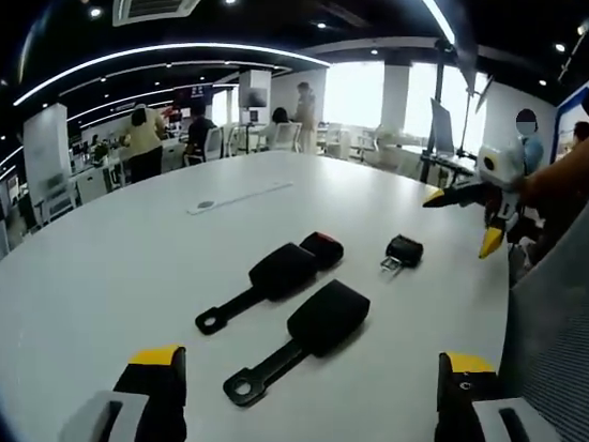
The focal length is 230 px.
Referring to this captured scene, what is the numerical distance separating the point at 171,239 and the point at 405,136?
437.0cm

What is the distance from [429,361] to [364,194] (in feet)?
1.498

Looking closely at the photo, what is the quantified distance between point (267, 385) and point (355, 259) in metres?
0.210

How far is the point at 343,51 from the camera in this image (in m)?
3.957

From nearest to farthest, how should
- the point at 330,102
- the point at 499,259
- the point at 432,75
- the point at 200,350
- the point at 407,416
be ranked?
the point at 407,416
the point at 200,350
the point at 499,259
the point at 432,75
the point at 330,102

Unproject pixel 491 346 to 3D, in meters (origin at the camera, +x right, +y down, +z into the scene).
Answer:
(0.221, 0.136, 0.152)

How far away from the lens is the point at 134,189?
61.8 cm

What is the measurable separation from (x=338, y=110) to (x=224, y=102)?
3.092 m

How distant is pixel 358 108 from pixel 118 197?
4.788m

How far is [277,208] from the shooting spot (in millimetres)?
463

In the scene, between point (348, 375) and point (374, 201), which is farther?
point (374, 201)

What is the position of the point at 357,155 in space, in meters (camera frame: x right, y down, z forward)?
(1.196, -1.289, 4.171)

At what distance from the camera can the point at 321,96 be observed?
481.9cm

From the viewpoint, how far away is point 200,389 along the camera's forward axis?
5.47 inches

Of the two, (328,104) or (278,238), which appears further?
(328,104)

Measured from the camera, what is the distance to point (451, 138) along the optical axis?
0.954m

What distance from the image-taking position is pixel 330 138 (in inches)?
166.75

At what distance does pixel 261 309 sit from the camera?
226mm

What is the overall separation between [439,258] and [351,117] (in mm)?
4850

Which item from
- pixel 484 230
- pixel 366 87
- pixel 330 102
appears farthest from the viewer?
pixel 330 102

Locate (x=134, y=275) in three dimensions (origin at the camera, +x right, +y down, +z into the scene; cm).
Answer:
(-22.8, 7.0, 25.5)

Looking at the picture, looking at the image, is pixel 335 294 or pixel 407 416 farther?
pixel 335 294

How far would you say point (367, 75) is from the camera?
389.8 centimetres
